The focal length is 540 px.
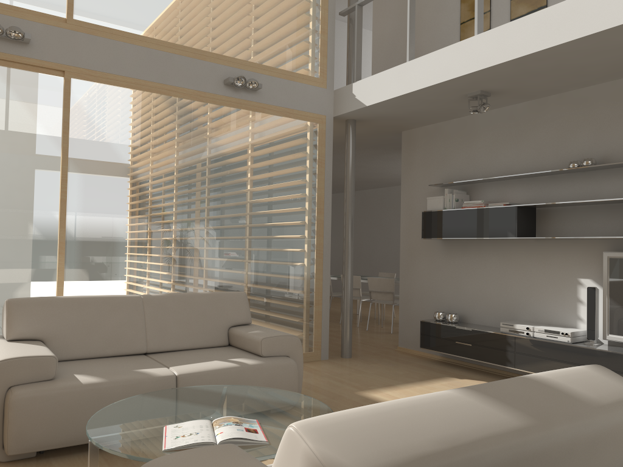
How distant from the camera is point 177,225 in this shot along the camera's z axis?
5.01 m

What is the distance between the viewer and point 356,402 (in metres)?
4.28

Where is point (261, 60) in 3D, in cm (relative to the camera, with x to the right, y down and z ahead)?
(-51, -178, 554)

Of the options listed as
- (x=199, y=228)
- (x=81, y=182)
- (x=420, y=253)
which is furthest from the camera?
(x=420, y=253)

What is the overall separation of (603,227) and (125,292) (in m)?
4.18

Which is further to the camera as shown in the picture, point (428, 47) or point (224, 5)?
point (428, 47)

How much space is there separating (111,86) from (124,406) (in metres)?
2.98

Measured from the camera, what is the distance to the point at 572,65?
4.26 m

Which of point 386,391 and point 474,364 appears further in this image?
point 474,364

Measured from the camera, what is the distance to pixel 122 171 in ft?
15.5

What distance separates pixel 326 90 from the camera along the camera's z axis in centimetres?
599

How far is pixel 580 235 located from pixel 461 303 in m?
1.50

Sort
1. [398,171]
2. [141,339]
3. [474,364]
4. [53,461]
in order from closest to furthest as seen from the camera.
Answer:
[53,461], [141,339], [474,364], [398,171]

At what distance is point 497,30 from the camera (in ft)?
14.0

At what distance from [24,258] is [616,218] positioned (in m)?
4.87

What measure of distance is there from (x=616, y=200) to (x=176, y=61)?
3.98 metres

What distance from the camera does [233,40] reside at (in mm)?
5365

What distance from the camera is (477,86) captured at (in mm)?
4819

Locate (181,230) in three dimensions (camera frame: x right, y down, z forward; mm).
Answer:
(-1211, -26, 5032)

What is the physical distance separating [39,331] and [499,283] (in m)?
4.16

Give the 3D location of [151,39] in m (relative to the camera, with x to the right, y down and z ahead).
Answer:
(-1.45, -1.76, 4.89)

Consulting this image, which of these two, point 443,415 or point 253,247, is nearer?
point 443,415

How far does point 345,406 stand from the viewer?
164 inches
